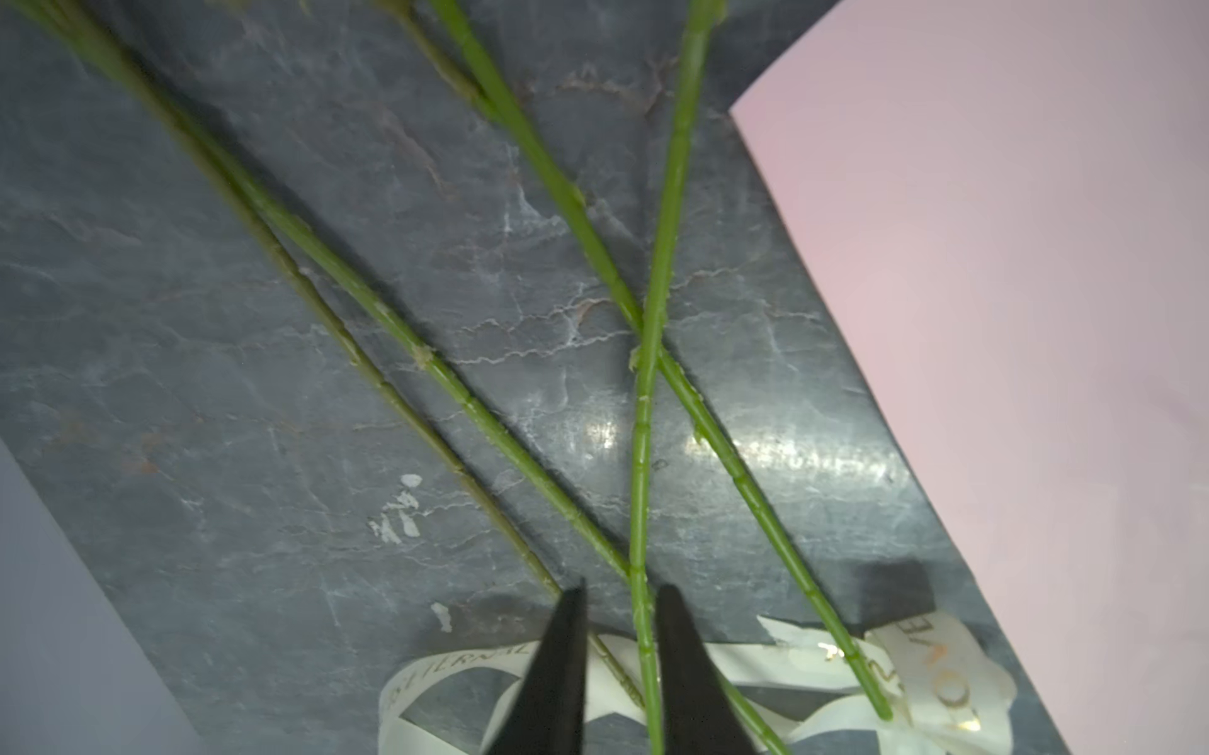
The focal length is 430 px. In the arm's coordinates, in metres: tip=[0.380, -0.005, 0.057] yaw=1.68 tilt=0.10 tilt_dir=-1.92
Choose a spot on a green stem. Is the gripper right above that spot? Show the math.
Green stem: at (568, 200)
Where the gripper would land: (620, 475)
Error right in the picture: about -0.012 m
Error up in the picture: about 0.079 m
Picture right, in the arm's axes = (cos(yaw), sin(yaw)) = (cos(1.68), sin(1.68)) = (-0.109, 0.994)
Picture up, in the arm's axes = (-sin(yaw), cos(yaw)) = (-0.994, -0.109)
Move = error right * picture right + error up * picture up = -0.012 * (-0.109, 0.994) + 0.079 * (-0.994, -0.109) = (-0.077, -0.021) m
Target = tip + move = (0.380, -0.005) + (-0.077, -0.021) = (0.303, -0.026) m
Distance to move = sqrt((-0.077)^2 + (-0.021)^2) = 0.080 m
Lined up (within 0.02 m)? 0.080 >= 0.02, so no
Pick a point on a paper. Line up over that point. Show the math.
Paper: at (980, 145)
Where the gripper would land: (620, 475)
Error right in the picture: about 0.076 m
Error up in the picture: about 0.089 m
Picture right, in the arm's axes = (cos(yaw), sin(yaw)) = (cos(1.68), sin(1.68)) = (-0.109, 0.994)
Picture up, in the arm's axes = (-sin(yaw), cos(yaw)) = (-0.994, -0.109)
Move = error right * picture right + error up * picture up = 0.076 * (-0.109, 0.994) + 0.089 * (-0.994, -0.109) = (-0.097, 0.066) m
Target = tip + move = (0.380, -0.005) + (-0.097, 0.066) = (0.283, 0.061) m
Distance to move = sqrt((-0.097)^2 + 0.066^2) = 0.117 m
Lined up before the move (within 0.02 m)? 0.117 >= 0.02, so no
